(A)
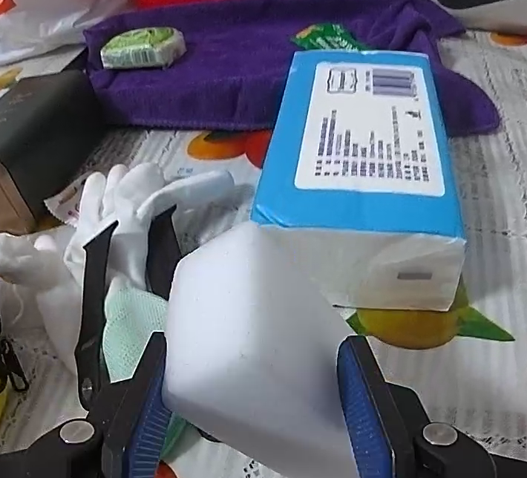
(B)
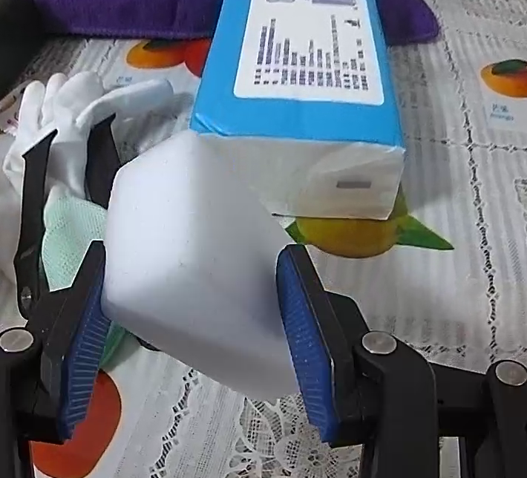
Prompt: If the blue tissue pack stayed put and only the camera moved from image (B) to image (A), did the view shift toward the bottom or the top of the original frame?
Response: The top

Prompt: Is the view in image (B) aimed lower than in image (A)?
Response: Yes

